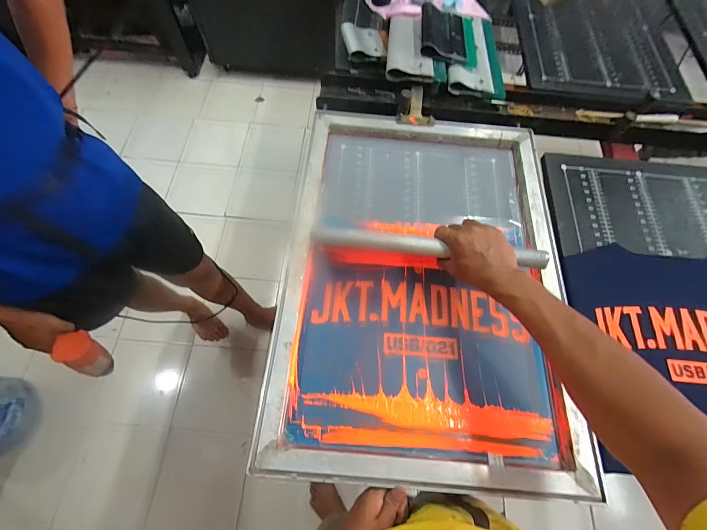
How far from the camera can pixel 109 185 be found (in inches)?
25.52

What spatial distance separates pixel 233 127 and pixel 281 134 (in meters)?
0.300

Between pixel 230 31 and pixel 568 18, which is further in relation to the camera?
pixel 230 31

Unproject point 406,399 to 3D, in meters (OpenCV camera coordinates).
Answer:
(0.079, 0.200, 0.497)

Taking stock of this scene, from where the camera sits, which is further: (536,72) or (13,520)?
(13,520)

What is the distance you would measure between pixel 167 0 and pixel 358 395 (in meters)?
1.917

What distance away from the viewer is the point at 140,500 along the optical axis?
3.579 ft

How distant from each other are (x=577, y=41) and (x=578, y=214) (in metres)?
0.535

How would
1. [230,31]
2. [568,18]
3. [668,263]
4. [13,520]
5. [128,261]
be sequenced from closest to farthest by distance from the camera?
[668,263] < [128,261] < [568,18] < [13,520] < [230,31]

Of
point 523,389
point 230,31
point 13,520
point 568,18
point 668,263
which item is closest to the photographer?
point 523,389

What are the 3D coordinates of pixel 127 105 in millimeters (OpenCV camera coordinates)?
(-1149, -815, 1703)

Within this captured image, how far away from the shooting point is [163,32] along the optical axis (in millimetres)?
1657

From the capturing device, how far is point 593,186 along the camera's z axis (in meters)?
0.678

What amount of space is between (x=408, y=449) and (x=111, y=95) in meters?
2.159

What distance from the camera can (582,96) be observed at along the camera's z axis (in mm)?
786

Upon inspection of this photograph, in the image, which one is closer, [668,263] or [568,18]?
[668,263]

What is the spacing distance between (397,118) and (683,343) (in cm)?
65.0

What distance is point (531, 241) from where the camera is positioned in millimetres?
604

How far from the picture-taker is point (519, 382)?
52.0 cm

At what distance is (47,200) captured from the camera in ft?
1.826

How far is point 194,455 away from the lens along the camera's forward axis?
1.159m

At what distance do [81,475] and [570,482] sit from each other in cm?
141.7

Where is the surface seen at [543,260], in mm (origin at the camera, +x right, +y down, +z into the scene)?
(270, -6, 475)
